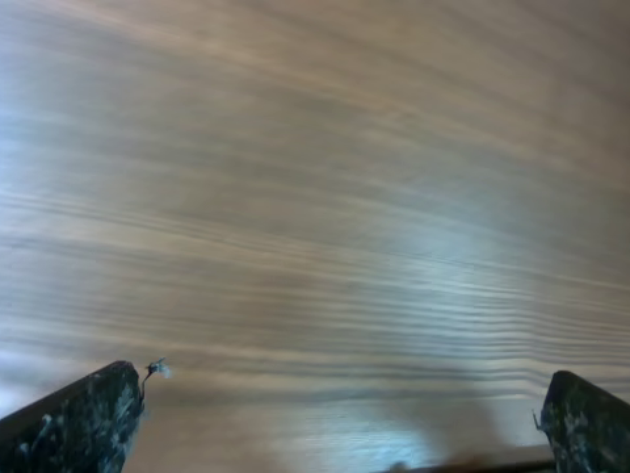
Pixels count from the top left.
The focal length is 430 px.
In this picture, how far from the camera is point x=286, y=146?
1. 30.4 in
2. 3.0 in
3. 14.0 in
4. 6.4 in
3
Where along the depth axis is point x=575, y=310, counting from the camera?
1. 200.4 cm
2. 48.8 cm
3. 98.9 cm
2
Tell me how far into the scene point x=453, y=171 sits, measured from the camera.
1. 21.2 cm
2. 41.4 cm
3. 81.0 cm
2
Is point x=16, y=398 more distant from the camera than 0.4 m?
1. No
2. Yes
1
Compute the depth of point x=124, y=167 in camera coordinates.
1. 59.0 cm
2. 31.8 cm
2
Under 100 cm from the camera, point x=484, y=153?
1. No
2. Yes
2
